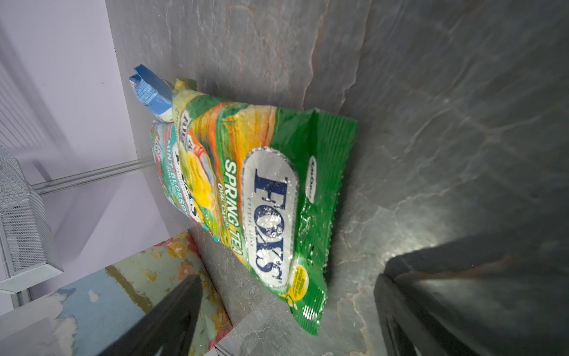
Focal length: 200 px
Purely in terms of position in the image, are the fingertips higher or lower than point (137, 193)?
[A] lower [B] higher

A

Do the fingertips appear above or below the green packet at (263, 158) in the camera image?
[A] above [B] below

B

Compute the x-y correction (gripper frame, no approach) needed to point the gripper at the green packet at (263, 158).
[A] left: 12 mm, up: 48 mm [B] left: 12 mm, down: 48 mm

A

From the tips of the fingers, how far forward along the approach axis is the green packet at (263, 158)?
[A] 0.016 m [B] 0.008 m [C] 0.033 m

C

